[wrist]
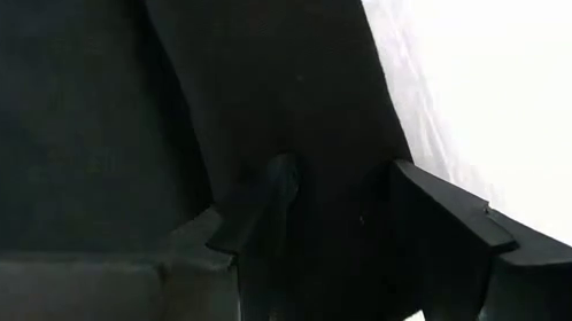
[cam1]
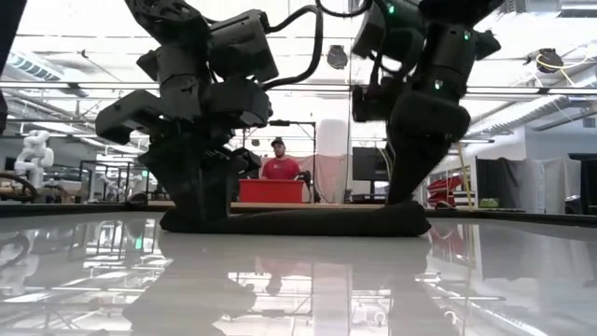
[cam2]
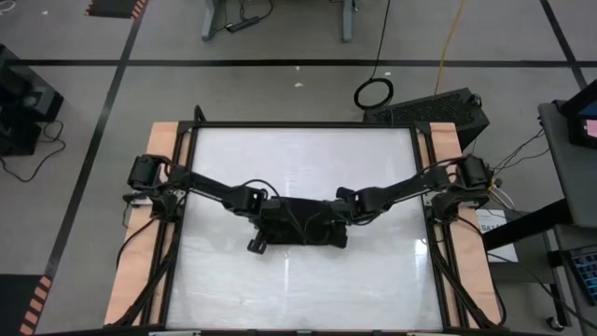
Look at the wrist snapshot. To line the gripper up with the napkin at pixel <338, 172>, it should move 0.001 m left and 0.001 m up.
